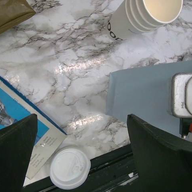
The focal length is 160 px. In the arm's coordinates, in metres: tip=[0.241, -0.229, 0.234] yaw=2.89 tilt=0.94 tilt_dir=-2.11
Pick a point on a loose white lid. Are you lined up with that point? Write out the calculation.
Loose white lid: at (70, 168)
Going straight down, the gripper lands at: (50, 106)
Gap right in the image ≈ 0.044 m
Gap up in the image ≈ -0.142 m
Image right, in the arm's axes = (cos(yaw), sin(yaw)) = (cos(2.89), sin(2.89)) = (-0.969, 0.249)
Image up, in the arm's axes = (-sin(yaw), cos(yaw)) = (-0.249, -0.969)
Move = gap right × image right + gap up × image up = 0.044 × (-0.969, 0.249) + (-0.142) × (-0.249, -0.969) = (-0.007, 0.149) m
Goal = tip + move = (0.241, -0.229) + (-0.007, 0.149) = (0.234, -0.080) m
Length of the move = √((-0.007)² + 0.149²) = 0.149 m
Lined up (within 0.02 m)? 0.149 ≥ 0.02, so no
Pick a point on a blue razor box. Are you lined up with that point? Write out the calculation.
Blue razor box: at (0, 116)
Going straight down, the gripper lands at: (50, 106)
Gap right in the image ≈ -0.097 m
Gap up in the image ≈ -0.015 m
Image right, in the arm's axes = (cos(yaw), sin(yaw)) = (cos(2.89), sin(2.89)) = (-0.969, 0.249)
Image up, in the arm's axes = (-sin(yaw), cos(yaw)) = (-0.249, -0.969)
Move = gap right × image right + gap up × image up = -0.097 × (-0.969, 0.249) + (-0.015) × (-0.249, -0.969) = (0.098, -0.010) m
Goal = tip + move = (0.241, -0.229) + (0.098, -0.010) = (0.339, -0.239) m
Length of the move = √(0.098² + (-0.010)²) = 0.099 m
Lined up (within 0.02 m)? 0.099 ≥ 0.02, so no
